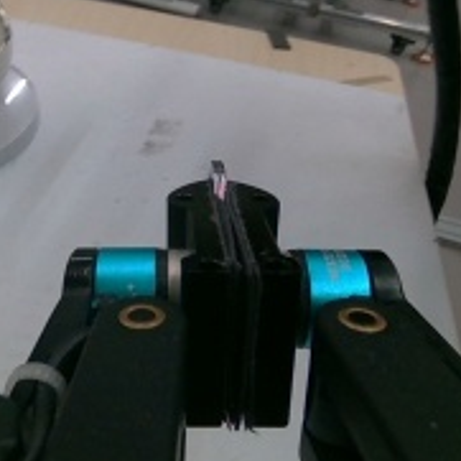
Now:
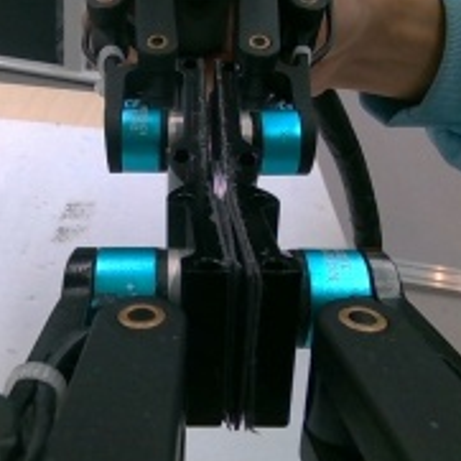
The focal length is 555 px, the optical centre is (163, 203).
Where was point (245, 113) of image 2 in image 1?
moved
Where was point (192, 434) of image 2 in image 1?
hidden
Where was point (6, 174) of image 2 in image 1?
[101, 88]
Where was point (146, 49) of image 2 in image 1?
moved
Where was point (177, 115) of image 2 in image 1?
moved
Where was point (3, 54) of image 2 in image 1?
out of view
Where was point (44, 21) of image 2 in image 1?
out of view
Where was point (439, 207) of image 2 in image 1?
out of view
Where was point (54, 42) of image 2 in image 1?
out of view
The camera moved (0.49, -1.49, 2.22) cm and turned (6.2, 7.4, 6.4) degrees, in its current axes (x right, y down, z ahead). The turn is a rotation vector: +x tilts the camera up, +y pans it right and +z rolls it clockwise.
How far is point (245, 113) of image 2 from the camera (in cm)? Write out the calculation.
In image 1: it moved, so can't triangulate
Estimated depth ~ 14.8 cm
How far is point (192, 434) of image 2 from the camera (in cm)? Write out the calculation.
In image 1: hidden, so can't triangulate
Estimated depth ~ 28.8 cm
